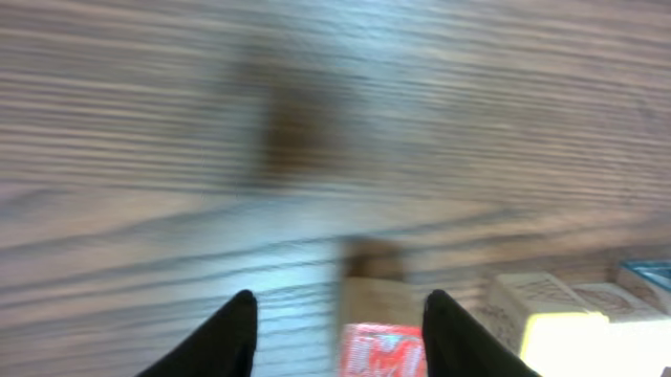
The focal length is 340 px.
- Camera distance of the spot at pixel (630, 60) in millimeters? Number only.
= 130
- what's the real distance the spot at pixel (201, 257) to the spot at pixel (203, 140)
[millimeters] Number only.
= 47
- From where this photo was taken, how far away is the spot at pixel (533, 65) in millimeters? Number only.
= 127
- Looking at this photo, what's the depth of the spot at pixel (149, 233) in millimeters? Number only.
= 131
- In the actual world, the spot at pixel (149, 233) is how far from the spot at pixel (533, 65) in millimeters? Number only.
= 159
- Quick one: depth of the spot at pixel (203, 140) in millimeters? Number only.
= 123
